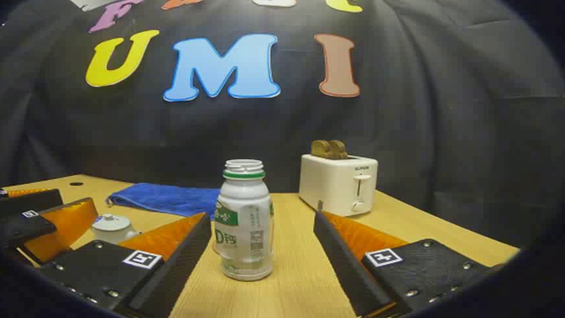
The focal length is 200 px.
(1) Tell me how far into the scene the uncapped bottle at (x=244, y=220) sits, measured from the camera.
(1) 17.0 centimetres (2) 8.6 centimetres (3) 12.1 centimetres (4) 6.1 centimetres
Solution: 1
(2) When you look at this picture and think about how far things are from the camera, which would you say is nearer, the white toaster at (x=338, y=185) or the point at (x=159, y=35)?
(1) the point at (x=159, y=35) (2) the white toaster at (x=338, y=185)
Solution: 2
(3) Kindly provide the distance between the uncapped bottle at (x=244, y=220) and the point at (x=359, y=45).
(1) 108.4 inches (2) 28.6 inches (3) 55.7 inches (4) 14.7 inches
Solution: 2
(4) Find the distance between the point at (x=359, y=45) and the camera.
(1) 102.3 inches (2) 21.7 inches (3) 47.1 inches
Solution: 2
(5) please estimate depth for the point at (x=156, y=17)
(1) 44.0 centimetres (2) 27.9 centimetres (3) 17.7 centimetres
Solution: 1
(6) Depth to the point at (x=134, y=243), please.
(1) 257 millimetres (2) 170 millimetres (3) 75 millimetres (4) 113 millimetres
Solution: 3
